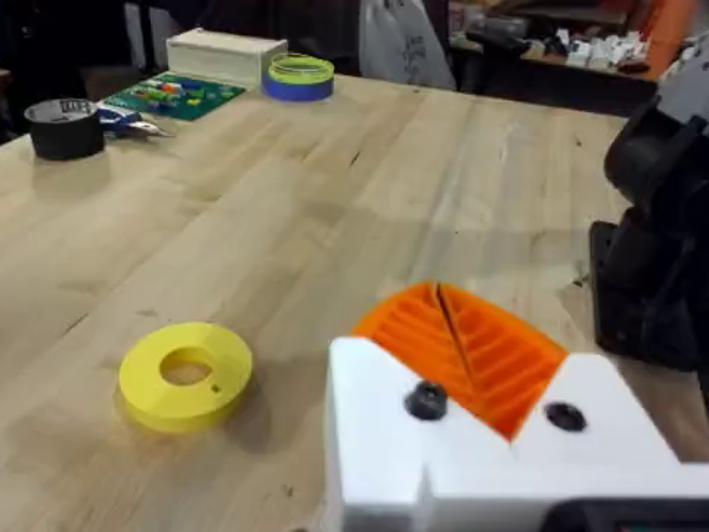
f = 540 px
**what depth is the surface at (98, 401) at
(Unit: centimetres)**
35

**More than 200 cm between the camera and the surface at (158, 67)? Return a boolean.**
true

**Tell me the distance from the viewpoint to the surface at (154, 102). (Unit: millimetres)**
800

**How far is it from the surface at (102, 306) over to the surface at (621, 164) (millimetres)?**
413

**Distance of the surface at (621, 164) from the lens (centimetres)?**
41

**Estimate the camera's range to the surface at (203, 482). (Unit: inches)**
12

